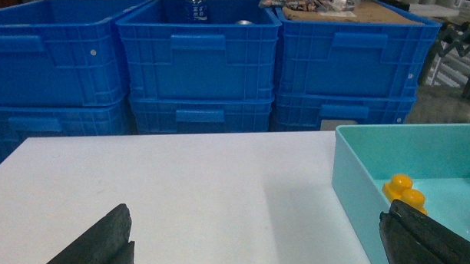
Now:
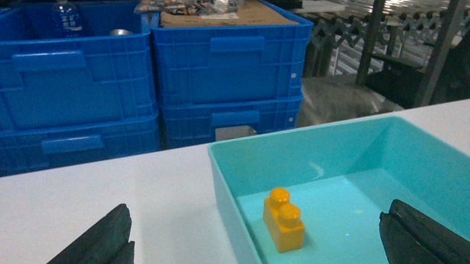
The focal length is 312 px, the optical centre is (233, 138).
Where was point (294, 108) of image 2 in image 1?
[405, 109]
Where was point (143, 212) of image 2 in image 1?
[264, 180]
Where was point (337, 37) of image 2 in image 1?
[445, 44]
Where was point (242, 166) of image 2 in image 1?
[362, 151]
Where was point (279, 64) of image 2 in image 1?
[398, 64]
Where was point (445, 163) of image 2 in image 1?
out of view
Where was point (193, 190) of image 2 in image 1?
[308, 169]
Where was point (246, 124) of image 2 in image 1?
[352, 119]
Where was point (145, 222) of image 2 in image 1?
[267, 188]
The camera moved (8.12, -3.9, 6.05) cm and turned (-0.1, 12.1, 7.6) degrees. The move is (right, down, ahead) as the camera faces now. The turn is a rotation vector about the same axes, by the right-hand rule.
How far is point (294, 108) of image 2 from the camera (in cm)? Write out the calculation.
Same point in image 1: (405, 109)
Lens distortion: small
Without the rotation = (405, 109) rotated by (0.1, -12.1, -7.6) degrees = (322, 94)
Disparity in x = 322 - 294 = 28 px
Pixels from centre = 322 - 233 = 89 px
Depth = (focal length × move right - pixels from centre × move ahead) / disparity = (312 × 8.12 - 89 × 6.05) / 28 = (2533.44 - 538.45) / 28 = 1994.99 / 28 = 71.2 cm
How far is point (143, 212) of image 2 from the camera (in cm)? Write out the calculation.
Same point in image 1: (264, 180)
Lens distortion: small
Without the rotation = (264, 180) rotated by (0.1, -12.1, -7.6) degrees = (203, 179)
Disparity in x = 203 - 143 = 60 px
Pixels from centre = 203 - 233 = -30 px
Depth = (focal length × move right - pixels from centre × move ahead) / disparity = (312 × 8.12 - (-30) × 6.05) / 60 = (2533.44 - (-181.5)) / 60 = 2714.94 / 60 = 45.2 cm
